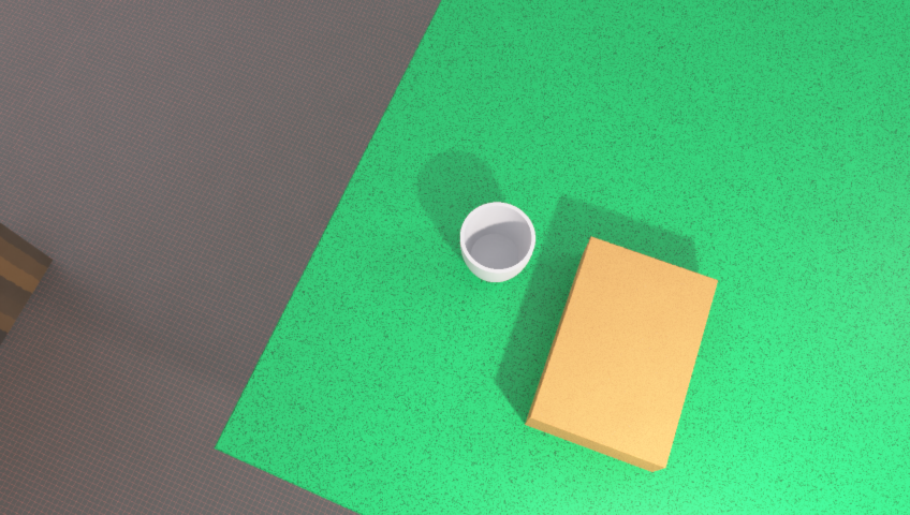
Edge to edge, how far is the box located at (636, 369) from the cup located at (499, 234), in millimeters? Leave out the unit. 60
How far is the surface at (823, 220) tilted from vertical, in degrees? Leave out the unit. 90
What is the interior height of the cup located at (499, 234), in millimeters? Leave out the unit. 70
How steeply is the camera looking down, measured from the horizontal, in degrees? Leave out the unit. 71
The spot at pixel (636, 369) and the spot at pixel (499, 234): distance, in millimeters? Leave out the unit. 246
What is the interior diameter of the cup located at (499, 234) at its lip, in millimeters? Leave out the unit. 81
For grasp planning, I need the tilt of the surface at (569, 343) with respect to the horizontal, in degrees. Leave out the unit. 0
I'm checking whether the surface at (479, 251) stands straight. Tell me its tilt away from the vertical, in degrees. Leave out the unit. 90
